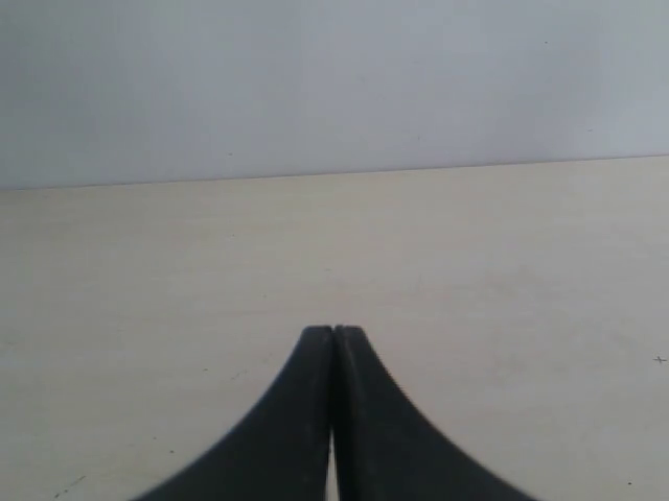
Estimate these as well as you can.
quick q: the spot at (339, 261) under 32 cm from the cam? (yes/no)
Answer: no
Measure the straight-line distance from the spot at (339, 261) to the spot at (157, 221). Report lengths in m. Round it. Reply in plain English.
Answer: A straight line from the spot at (339, 261) to the spot at (157, 221) would be 0.21 m long.
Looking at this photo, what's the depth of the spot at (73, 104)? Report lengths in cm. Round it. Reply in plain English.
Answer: The camera is separated from the spot at (73, 104) by 58 cm.
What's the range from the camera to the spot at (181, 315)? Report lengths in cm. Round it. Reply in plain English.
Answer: The camera sees the spot at (181, 315) at a depth of 42 cm.
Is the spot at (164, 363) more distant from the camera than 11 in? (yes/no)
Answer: yes
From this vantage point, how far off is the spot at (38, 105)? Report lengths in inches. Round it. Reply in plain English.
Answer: Along the camera's viewing axis, the spot at (38, 105) is 23 in out.
